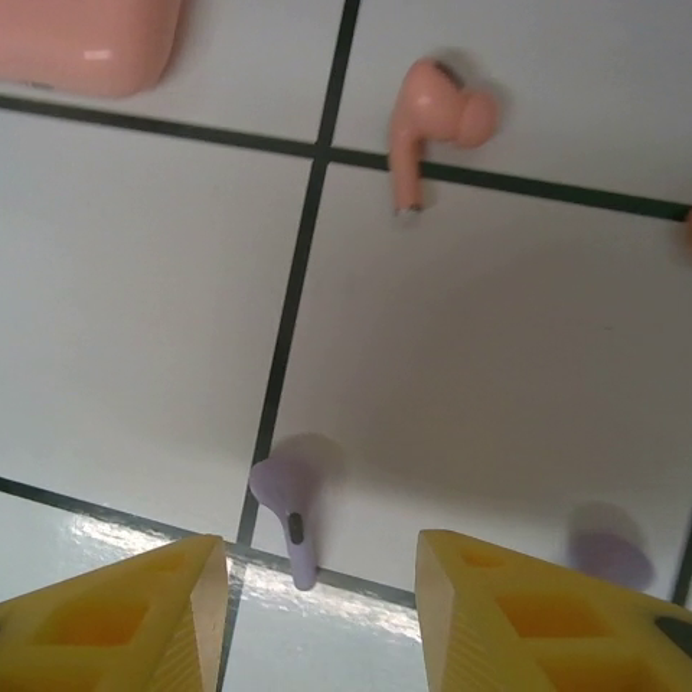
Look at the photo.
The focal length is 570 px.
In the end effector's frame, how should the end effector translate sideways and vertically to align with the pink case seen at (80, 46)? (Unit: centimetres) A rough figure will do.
5 left, 8 up
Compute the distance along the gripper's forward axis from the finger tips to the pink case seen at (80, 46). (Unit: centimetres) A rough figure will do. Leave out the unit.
7
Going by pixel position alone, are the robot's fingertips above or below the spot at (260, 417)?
below
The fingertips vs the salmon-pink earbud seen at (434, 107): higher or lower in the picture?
lower
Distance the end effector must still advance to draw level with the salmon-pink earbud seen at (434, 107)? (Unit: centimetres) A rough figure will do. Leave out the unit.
6
